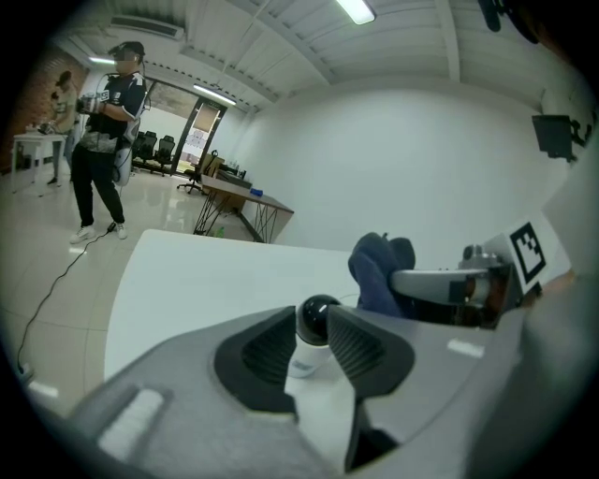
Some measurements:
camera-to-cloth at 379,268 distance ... 13 centimetres
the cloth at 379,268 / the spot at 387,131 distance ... 148 centimetres
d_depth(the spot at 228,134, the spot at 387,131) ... 241 centimetres
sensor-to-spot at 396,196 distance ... 95 centimetres
